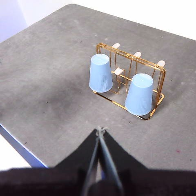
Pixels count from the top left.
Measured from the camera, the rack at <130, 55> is 508 mm away.
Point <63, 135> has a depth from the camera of 568 mm.
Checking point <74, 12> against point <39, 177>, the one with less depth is point <39, 177>.
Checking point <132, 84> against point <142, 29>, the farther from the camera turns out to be point <142, 29>.
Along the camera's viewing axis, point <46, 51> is 834 mm out.
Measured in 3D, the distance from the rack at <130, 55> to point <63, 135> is 311 mm.
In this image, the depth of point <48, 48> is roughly 848 mm.
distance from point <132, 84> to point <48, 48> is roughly 516 mm
